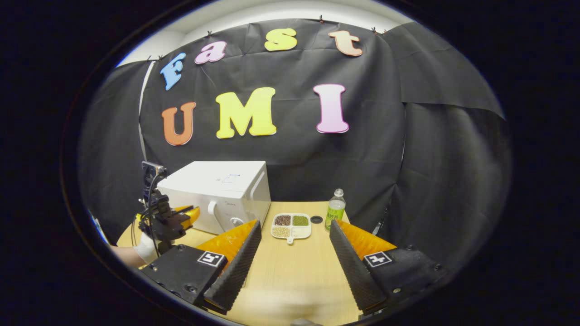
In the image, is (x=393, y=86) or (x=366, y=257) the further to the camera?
(x=393, y=86)

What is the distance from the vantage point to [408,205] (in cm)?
61.9

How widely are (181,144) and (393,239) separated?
1.62 metres

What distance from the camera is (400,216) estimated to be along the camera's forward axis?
666 mm

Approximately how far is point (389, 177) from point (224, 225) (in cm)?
90.9

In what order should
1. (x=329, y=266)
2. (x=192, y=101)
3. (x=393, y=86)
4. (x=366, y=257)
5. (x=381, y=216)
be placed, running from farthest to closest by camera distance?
(x=381, y=216) > (x=192, y=101) > (x=393, y=86) > (x=329, y=266) > (x=366, y=257)

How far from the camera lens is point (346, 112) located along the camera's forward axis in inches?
26.79

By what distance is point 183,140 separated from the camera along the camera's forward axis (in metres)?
0.76

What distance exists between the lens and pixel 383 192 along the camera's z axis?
2.604 ft

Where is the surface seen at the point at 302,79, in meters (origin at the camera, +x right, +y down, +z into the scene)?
(0.057, -0.541, 0.654)

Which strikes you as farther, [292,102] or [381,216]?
[381,216]

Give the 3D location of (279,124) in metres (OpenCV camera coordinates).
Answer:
(-0.065, -0.257, 0.742)

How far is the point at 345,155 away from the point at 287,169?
1.090 feet

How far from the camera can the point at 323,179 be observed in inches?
32.04

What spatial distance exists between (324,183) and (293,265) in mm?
552

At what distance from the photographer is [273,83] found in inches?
26.48

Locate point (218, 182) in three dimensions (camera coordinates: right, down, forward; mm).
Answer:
(-249, 61, 451)

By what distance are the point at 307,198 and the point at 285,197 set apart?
138 millimetres

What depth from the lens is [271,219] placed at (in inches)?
23.91

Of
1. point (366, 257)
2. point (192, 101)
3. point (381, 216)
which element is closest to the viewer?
point (366, 257)

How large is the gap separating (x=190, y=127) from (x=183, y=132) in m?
0.08

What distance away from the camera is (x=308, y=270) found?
33.6 centimetres
